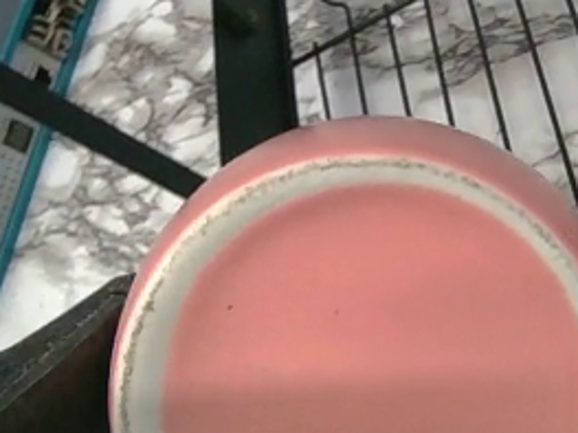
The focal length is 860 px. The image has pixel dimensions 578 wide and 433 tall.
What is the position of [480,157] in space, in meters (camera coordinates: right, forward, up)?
(0.022, 0.096, 0.007)

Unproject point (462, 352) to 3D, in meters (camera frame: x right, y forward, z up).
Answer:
(0.019, 0.092, -0.015)

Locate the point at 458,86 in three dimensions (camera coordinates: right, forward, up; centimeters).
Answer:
(6.8, 34.2, 5.2)

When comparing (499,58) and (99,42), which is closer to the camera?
(499,58)

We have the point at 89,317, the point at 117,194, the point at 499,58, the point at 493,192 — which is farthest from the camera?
the point at 117,194

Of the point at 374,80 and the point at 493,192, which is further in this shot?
the point at 374,80

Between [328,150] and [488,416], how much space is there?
3.4 cm

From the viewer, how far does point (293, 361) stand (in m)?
0.094

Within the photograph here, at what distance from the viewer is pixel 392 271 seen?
92 millimetres

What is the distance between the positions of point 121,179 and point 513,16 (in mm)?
221

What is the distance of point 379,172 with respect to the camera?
9.2 cm

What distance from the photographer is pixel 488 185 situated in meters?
0.092

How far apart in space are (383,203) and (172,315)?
0.025 m

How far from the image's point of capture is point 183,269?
0.314 feet

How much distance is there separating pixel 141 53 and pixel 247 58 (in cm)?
16.1

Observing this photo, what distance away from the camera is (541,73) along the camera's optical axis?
31.8cm

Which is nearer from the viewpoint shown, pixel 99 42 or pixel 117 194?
pixel 117 194

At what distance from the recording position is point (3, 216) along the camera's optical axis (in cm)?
49.1

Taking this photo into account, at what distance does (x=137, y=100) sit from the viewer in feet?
1.557

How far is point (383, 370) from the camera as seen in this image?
0.093m

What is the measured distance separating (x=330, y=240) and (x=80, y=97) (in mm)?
438

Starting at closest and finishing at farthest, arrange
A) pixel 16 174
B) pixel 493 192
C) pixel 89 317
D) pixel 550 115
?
pixel 493 192 < pixel 89 317 < pixel 550 115 < pixel 16 174
